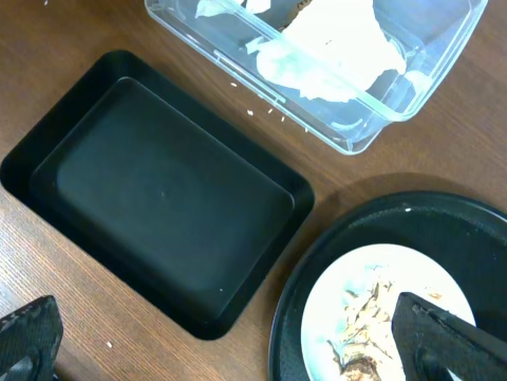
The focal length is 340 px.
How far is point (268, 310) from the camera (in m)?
0.360
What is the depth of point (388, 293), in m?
0.365
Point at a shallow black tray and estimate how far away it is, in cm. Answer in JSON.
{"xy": [181, 205], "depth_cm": 37.4}
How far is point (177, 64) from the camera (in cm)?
41.1
